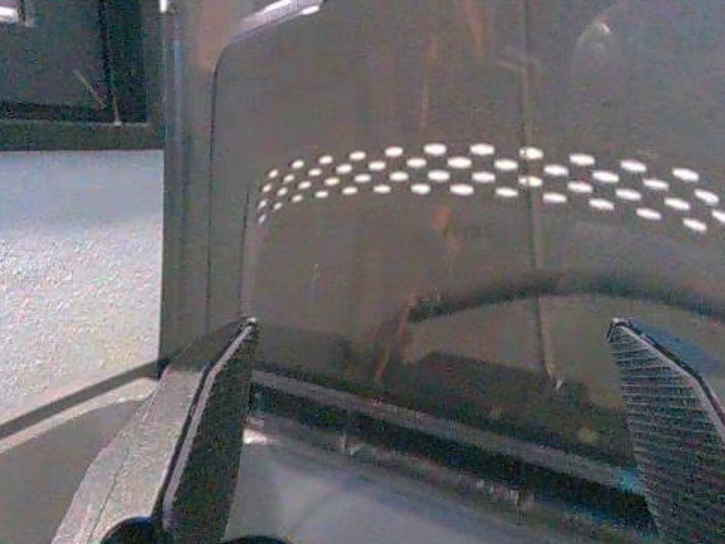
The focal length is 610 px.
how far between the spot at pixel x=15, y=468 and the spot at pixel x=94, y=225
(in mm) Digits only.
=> 270
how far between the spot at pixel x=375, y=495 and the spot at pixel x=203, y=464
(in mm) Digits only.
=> 272
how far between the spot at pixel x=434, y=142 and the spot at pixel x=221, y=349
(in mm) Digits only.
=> 225
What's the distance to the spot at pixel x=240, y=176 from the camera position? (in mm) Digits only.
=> 376
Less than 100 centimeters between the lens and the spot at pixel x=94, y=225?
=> yes
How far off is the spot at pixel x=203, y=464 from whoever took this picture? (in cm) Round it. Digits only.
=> 8
